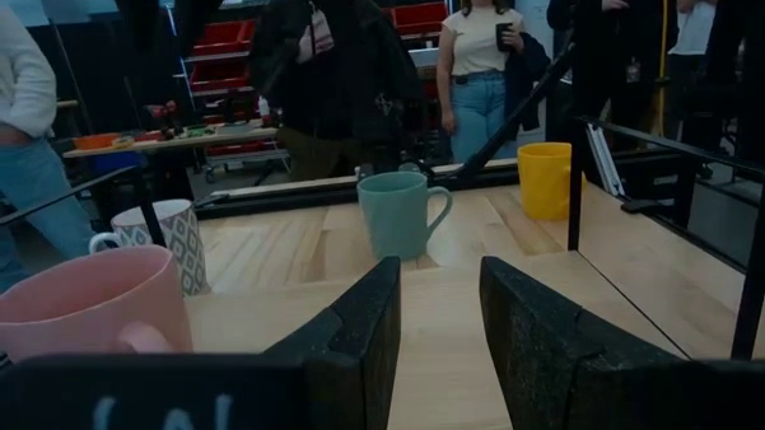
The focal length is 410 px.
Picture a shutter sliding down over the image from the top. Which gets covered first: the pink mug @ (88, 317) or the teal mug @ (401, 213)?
the teal mug
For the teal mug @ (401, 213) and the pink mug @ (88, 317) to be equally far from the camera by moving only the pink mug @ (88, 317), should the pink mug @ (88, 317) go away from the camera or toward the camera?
away from the camera
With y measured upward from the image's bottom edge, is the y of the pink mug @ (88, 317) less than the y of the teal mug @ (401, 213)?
yes
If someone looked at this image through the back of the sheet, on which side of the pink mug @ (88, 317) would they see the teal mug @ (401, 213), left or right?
left
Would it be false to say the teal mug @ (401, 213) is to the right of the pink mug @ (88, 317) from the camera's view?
no
